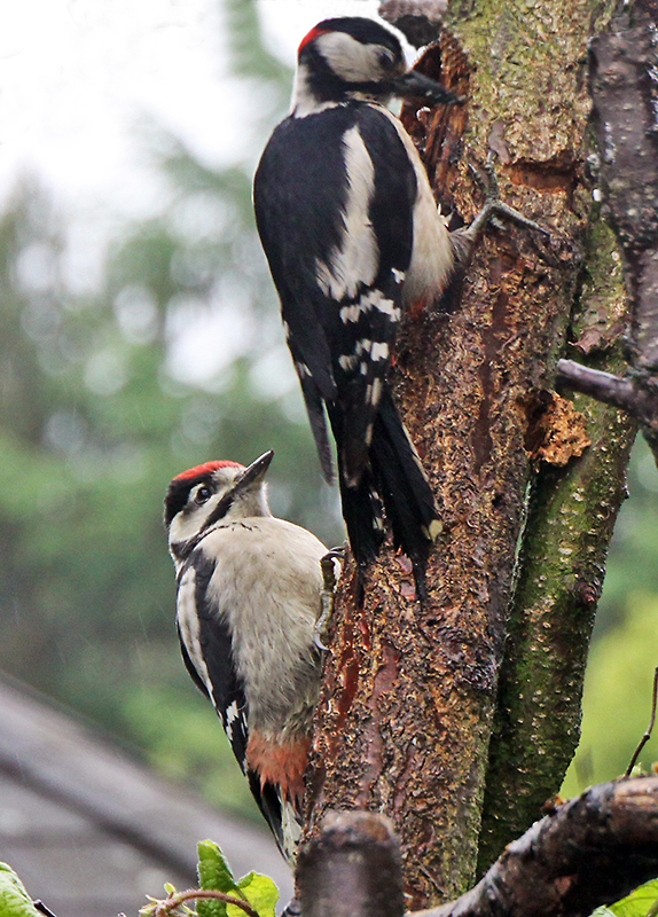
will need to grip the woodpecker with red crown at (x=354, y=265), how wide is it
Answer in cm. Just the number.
7.1
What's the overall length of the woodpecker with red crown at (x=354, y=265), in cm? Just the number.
21.0
